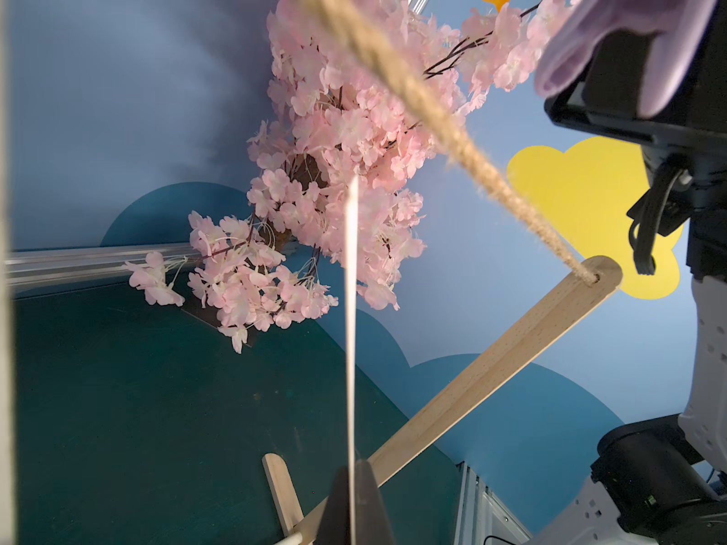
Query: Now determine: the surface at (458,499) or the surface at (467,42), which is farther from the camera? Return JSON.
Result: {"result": "surface at (458,499)"}
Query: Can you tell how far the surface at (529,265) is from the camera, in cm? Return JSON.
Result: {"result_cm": 63.1}
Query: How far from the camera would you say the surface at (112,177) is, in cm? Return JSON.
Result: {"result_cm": 40.1}
